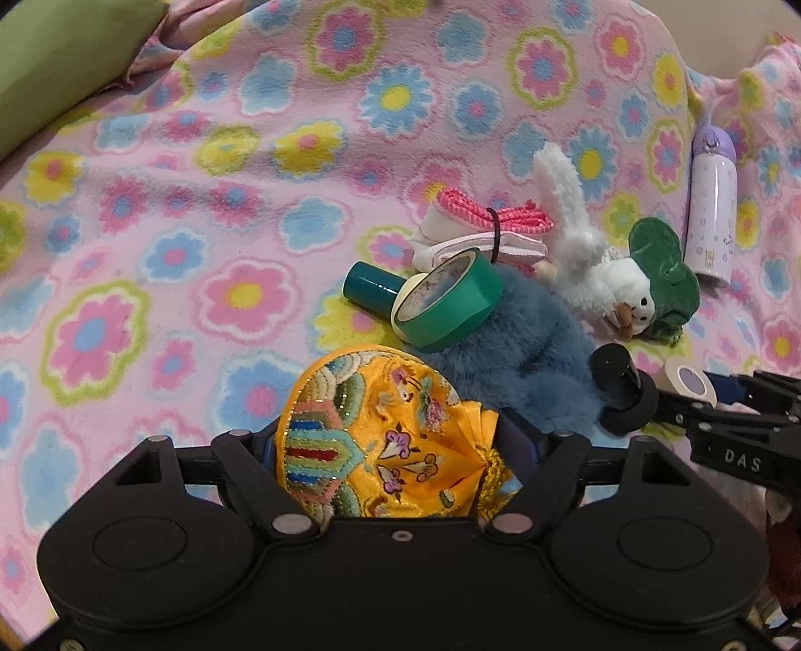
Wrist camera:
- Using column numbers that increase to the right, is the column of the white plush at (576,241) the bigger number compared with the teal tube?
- yes
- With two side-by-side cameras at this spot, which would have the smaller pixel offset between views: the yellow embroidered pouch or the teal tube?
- the teal tube
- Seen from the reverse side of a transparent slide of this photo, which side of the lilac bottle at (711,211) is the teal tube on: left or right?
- right
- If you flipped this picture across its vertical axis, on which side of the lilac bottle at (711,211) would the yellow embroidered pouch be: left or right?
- right
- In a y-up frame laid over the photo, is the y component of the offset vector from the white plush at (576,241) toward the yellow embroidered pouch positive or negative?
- negative
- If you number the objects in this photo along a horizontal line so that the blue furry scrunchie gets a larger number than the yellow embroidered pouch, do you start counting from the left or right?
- left
